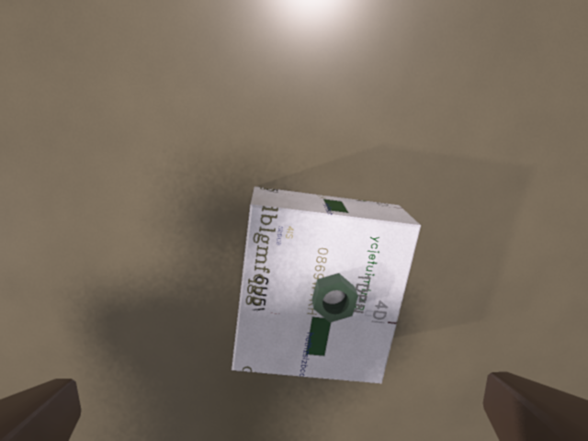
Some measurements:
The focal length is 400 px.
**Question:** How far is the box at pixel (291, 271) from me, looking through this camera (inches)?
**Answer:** Depth: 6.4 inches.

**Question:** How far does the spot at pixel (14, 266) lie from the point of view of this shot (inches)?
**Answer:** It's about 7.5 inches away.

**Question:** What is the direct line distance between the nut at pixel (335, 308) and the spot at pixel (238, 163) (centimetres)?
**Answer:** I'd say 7.6 centimetres.

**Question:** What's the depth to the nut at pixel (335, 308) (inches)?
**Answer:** About 6.5 inches.

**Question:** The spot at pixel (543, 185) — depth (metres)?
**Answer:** Looks like 0.190 metres.

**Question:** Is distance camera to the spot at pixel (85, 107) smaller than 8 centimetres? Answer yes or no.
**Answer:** no

